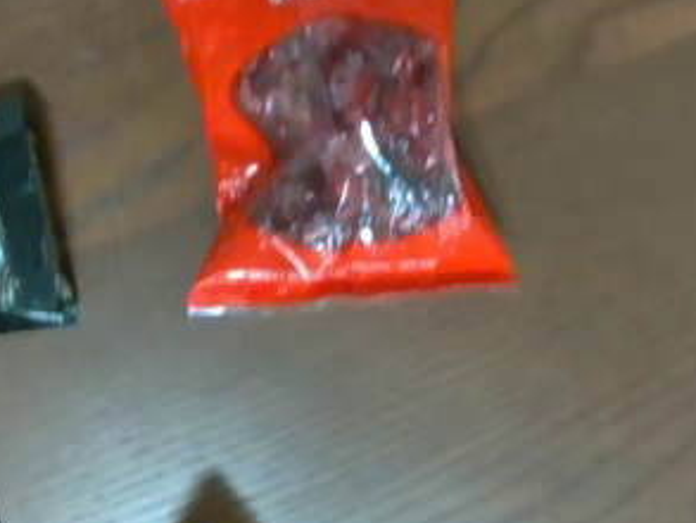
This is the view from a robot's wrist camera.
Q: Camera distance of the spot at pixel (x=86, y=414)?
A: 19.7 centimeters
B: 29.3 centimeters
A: B: 29.3 centimeters
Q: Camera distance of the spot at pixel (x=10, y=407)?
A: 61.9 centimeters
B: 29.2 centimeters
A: B: 29.2 centimeters
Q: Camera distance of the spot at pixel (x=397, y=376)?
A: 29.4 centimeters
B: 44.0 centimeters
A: A: 29.4 centimeters
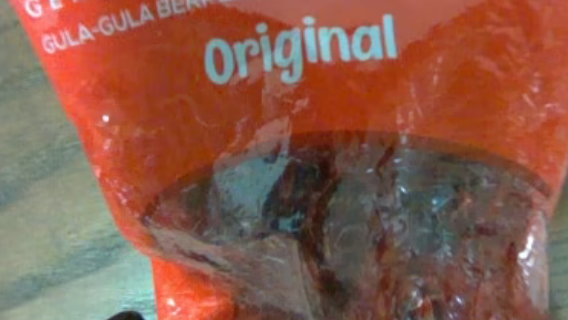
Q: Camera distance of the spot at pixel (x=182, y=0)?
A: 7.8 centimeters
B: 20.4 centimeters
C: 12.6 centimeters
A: A: 7.8 centimeters
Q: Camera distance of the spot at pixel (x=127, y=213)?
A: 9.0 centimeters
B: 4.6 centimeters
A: A: 9.0 centimeters
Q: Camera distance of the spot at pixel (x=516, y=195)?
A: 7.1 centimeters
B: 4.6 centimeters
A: A: 7.1 centimeters
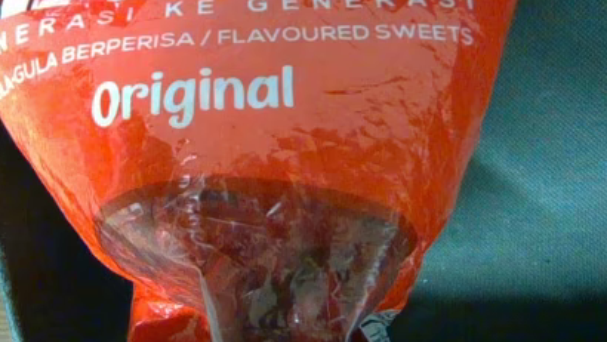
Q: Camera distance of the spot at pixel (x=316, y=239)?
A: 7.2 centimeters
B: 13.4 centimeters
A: A: 7.2 centimeters
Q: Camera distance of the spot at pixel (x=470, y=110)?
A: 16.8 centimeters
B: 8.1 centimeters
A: B: 8.1 centimeters
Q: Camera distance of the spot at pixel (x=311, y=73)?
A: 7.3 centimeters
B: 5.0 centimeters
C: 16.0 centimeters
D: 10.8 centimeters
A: A: 7.3 centimeters
